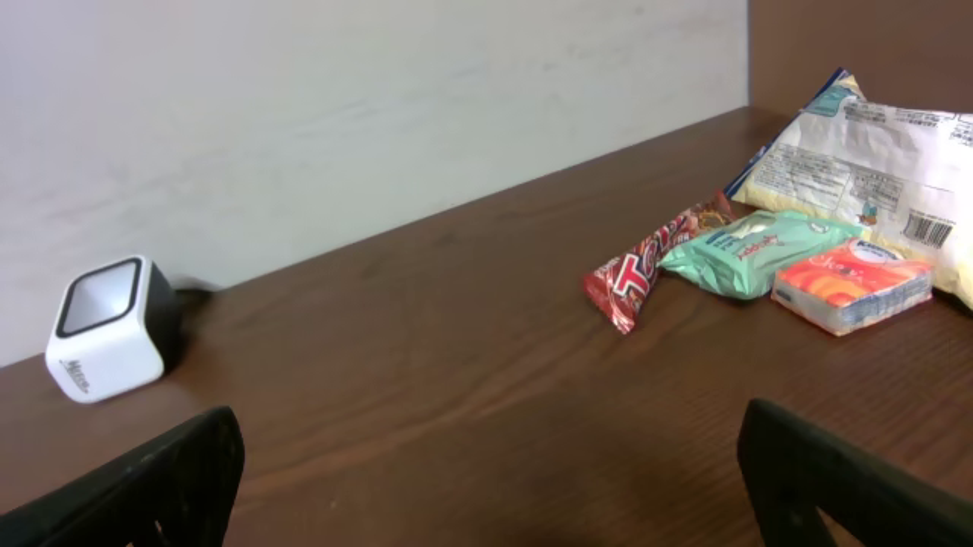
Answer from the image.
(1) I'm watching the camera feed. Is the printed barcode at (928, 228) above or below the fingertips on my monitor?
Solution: In the image, the printed barcode at (928, 228) is above the fingertips.
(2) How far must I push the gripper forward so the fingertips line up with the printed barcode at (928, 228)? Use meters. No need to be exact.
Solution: To be level with the printed barcode at (928, 228), the gripper must still advance 0.22 m.
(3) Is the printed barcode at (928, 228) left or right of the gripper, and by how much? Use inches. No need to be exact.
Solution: The lateral shift required before the jaws line up with the printed barcode at (928, 228) is 11 in to the right.
